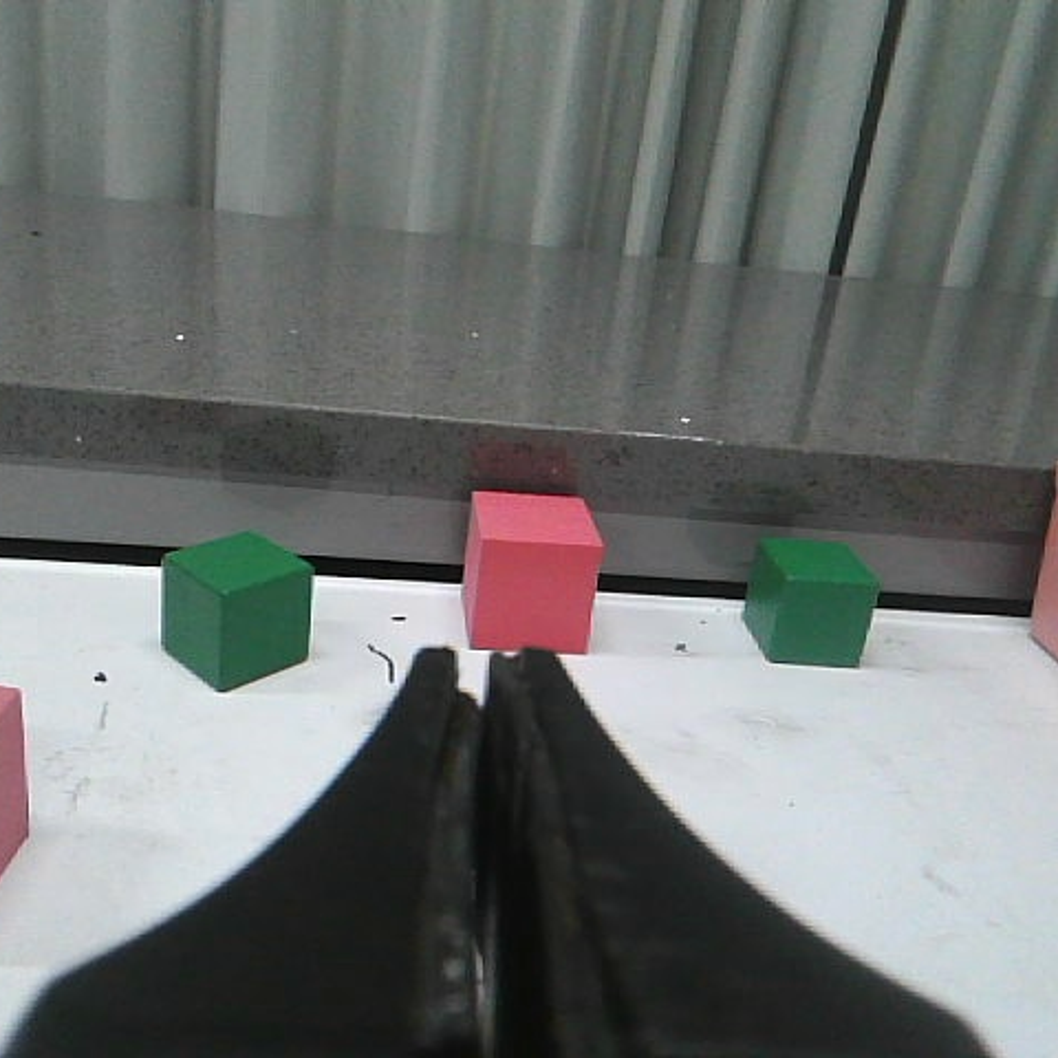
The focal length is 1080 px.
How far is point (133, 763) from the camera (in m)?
0.419
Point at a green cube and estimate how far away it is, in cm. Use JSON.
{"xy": [239, 594], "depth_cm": 45.7}
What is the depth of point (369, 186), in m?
1.160
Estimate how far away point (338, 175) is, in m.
1.159
